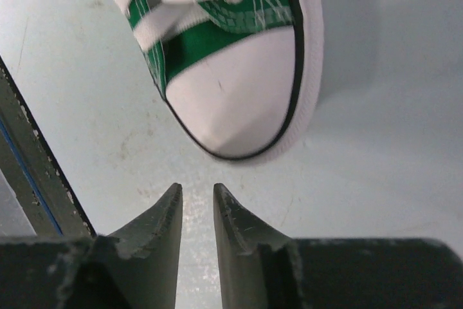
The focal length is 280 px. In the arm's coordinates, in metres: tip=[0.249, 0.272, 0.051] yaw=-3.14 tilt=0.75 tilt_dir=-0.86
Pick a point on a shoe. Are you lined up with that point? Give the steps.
Shoe: pixel (232, 51)
Where the gripper would land, going straight down: (231, 162)
Gap right in the picture ≈ 0.019 m
Gap up in the picture ≈ 0.069 m
Picture right, in the arm's axes = (cos(yaw), sin(yaw)) = (cos(-3.14), sin(-3.14)) = (-1.000, -0.002)
Picture up, in the arm's axes = (-sin(yaw), cos(yaw)) = (0.002, -1.000)
Move = gap right · picture right + gap up · picture up = 0.019 · (-1.000, -0.002) + 0.069 · (0.002, -1.000) = (-0.019, -0.069) m
Target = tip + move = (0.249, 0.272) + (-0.019, -0.069) = (0.230, 0.203) m
Distance to move = √((-0.019)² + (-0.069)²) = 0.072 m
Lined up (within 0.02 m)? 0.072 ≥ 0.02, so no
